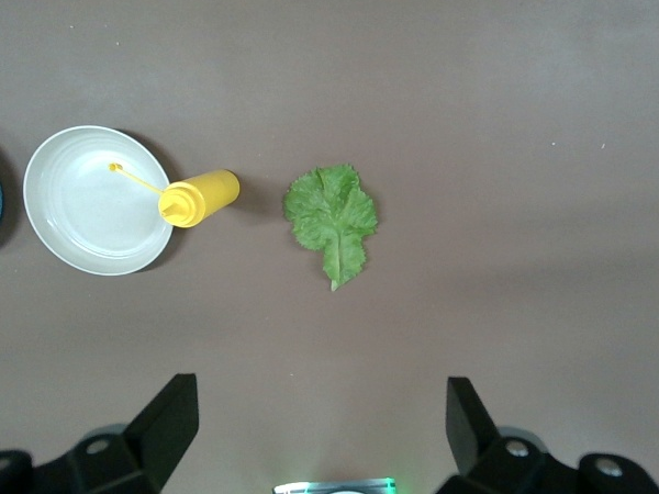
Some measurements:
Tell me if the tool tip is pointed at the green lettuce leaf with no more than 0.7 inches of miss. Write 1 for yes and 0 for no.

0

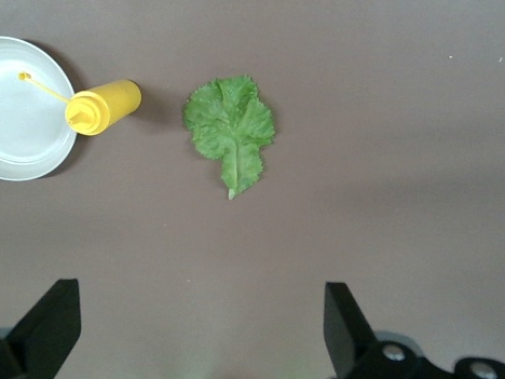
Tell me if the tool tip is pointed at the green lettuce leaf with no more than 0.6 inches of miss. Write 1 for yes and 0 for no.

0

